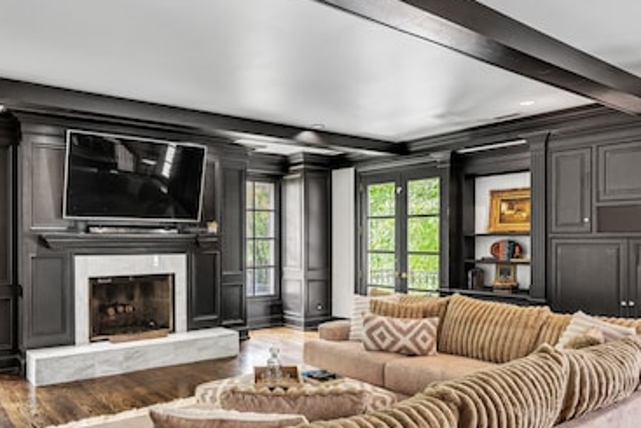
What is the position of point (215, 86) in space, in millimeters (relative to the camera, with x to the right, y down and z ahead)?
(-853, -1019, 4329)

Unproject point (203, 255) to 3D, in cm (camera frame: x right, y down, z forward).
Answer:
(-140, 50, 629)

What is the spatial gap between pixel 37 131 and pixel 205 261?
2308 millimetres

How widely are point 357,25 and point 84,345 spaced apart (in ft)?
13.2

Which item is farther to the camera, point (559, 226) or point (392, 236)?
point (392, 236)

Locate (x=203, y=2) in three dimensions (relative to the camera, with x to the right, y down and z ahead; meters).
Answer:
(-0.61, -1.09, 2.79)

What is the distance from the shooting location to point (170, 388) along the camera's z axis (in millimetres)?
4610

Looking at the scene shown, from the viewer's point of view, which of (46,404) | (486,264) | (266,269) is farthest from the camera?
(266,269)

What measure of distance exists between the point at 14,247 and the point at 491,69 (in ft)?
15.2

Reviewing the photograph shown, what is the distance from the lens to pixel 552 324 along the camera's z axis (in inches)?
164

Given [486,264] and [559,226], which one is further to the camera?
[486,264]

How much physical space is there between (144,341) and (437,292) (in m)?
3.55

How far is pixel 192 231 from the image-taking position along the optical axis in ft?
20.1

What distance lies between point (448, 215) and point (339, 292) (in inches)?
87.5

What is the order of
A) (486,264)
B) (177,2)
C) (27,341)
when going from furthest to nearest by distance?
(486,264), (27,341), (177,2)

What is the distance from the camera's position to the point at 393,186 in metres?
7.42

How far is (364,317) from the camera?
187 inches

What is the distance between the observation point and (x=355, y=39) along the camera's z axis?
3.38 m

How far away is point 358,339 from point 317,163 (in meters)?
3.74

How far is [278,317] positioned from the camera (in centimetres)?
810

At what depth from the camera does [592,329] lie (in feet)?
11.5

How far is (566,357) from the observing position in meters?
2.30

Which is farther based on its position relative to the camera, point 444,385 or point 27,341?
point 27,341
